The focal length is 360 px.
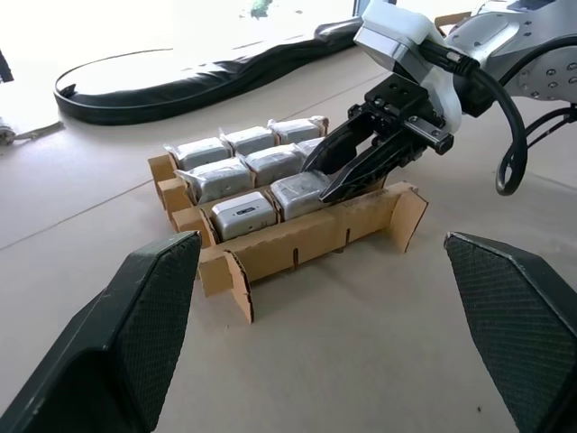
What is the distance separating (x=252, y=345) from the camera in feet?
0.686

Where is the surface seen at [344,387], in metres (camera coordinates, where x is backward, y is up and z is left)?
(-0.191, -0.091, -0.030)

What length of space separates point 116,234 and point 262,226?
125mm

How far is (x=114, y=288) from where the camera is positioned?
0.222 ft

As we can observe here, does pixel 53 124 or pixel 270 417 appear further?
pixel 53 124

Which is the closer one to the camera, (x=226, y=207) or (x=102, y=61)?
(x=226, y=207)

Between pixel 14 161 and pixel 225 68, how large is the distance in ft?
0.881

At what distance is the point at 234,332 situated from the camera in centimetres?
21.6

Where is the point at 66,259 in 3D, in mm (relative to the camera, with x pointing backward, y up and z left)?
(-254, -29, 160)

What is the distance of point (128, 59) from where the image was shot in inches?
19.61

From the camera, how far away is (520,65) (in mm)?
248

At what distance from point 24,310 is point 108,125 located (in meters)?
0.260

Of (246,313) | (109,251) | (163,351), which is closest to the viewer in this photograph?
(163,351)

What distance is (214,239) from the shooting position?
0.229 meters

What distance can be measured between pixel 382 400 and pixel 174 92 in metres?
0.391

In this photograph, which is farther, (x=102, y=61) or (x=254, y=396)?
(x=102, y=61)

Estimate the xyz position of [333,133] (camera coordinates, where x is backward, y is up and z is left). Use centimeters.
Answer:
(-27.0, 6.5, -3.4)

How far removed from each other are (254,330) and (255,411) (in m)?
0.048

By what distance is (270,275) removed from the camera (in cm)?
25.3

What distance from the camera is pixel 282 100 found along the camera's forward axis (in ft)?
1.618

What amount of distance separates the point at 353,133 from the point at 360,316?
134 mm

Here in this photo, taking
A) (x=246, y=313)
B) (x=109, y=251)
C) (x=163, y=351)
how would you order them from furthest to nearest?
(x=109, y=251)
(x=246, y=313)
(x=163, y=351)

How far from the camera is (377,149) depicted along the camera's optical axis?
24.4 cm
